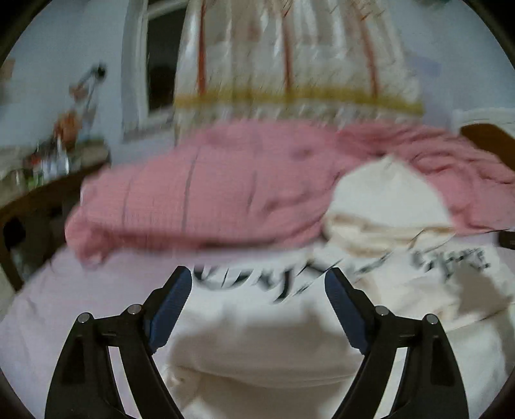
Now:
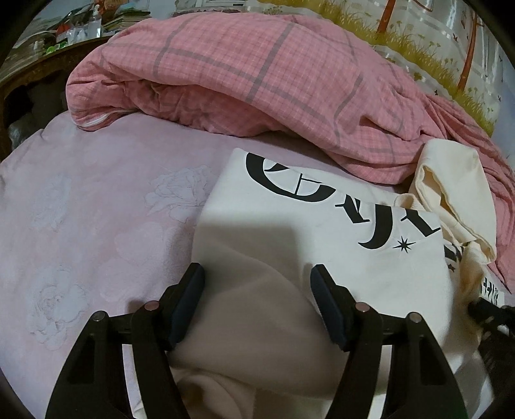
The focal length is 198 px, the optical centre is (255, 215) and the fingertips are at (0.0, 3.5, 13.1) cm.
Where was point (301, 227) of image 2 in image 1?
[230, 308]
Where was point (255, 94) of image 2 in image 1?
[185, 227]
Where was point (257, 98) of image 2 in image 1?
[187, 229]
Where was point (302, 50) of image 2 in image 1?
[204, 181]
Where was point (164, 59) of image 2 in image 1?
[126, 218]
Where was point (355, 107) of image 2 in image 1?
[258, 201]
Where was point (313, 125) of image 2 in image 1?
[228, 234]
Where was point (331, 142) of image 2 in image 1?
[246, 239]
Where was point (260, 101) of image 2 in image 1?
[190, 231]
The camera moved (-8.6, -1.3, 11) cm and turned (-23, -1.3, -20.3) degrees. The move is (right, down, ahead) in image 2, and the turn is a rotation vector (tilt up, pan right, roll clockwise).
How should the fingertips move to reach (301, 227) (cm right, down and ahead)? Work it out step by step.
Match in image 1: (230, 308)
Lens distortion: too large to triangulate
Estimated depth ≈ 15.6 cm
Right of the camera = (x - centre x) × depth / focal length = (301 - 255) × 15.6 / 198 = 3.6 cm
Down from the camera = (y - centre y) × depth / focal length = (227 - 215) × 15.6 / 198 = 0.9 cm
Offset = (right, down, depth) - fingertips = (3.6, 0.9, 15.6) - (0.0, 3.5, 13.1) = (3.6, -2.6, 2.5) cm
Between the fingers? no
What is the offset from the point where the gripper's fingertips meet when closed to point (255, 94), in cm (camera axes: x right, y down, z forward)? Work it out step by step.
Match in image 1: (185, 227)
Lens distortion: too large to triangulate
Estimated depth ≈ 17.5 cm
Right of the camera ≈ -0.1 cm
Down from the camera ≈ -12.2 cm
Offset = (right, down, depth) - fingertips = (-0.1, -12.2, 17.5) - (0.0, 3.5, 13.1) = (-0.1, -15.7, 4.4) cm
Between the fingers? no
